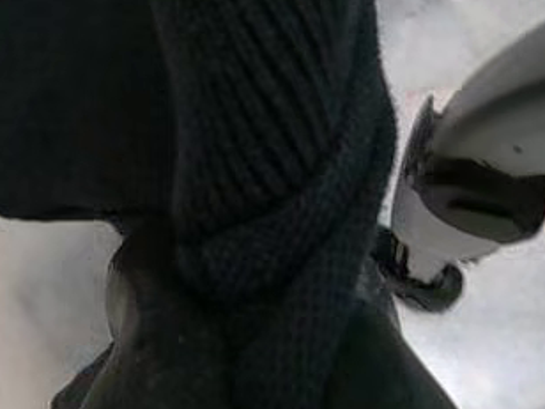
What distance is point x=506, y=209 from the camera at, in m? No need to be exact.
I'd say 0.42 m.
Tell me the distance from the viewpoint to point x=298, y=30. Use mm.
It's roughly 61 mm from the lens.
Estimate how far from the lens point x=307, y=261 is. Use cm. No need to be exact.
Maybe 7 cm.
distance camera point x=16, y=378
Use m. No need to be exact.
It's about 0.70 m away.
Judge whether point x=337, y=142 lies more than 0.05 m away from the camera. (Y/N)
Y.
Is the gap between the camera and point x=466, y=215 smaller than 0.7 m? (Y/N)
Y.
